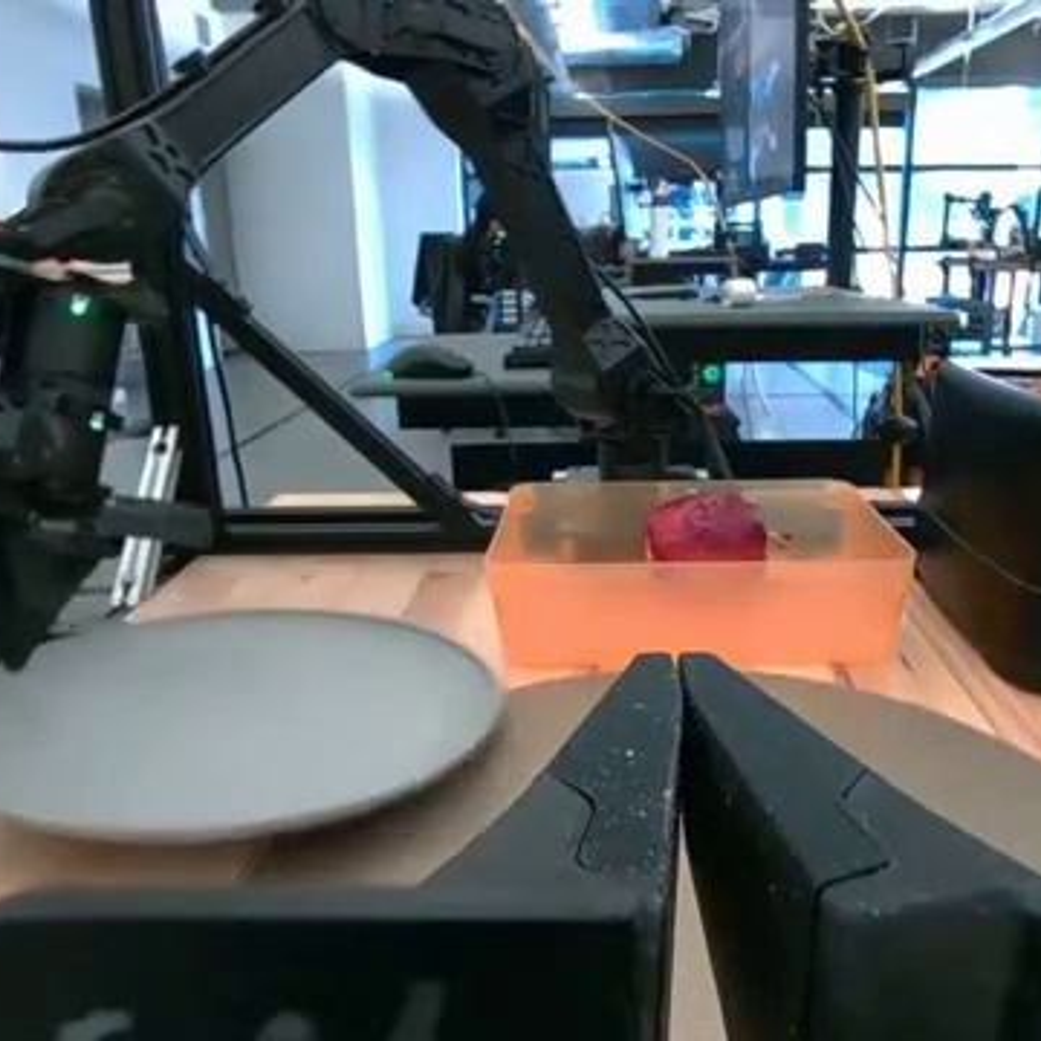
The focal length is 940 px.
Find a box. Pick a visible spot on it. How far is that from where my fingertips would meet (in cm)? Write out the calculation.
Where the fingertips would meet: at (682, 685), depth ≈ 10.9 cm
Box: at (805, 608), depth ≈ 55.1 cm
Ahead = object depth − fingertip depth = 55.1 − 10.9 = 44.2 cm
Right of the fingertips ≈ 11.5 cm
Down from the fingertips ≈ 3.1 cm
Distance = √(ahead² + right² + down²) = √(44.2² + 11.5² + 3.1²) = 45.8 cm
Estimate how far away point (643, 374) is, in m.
0.718
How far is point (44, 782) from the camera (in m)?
0.396
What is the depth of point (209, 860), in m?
0.387
